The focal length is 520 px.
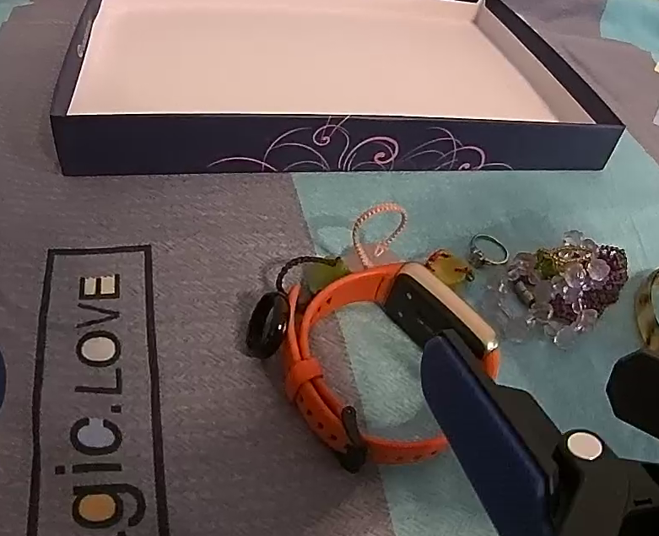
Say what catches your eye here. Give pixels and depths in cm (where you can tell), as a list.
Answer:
- small ring [490,251]
- orange watch [317,376]: 15.0 cm
- empty dark blue box [376,156]: 22.9 cm

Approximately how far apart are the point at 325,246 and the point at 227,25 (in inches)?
7.42

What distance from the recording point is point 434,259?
196 millimetres

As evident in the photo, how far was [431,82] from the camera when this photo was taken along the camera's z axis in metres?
0.30

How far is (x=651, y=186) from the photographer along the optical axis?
0.28m

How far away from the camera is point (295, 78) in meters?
0.27

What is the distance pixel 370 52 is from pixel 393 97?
5.2 centimetres

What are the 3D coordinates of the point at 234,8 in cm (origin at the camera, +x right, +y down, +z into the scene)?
(-6.0, -17.8, 32.1)

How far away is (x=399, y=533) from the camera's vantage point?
137 millimetres

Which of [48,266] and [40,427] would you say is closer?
[40,427]

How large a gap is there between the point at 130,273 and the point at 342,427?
0.303 ft

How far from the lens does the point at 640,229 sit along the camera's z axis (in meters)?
0.25

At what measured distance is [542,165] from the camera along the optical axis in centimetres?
26.0

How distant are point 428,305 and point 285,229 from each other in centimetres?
6.8

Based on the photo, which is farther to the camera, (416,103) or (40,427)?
(416,103)

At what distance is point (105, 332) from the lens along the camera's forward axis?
0.520ft

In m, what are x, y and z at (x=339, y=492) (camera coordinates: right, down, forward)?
(0.006, 0.066, 0.142)

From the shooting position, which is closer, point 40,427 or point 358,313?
point 40,427
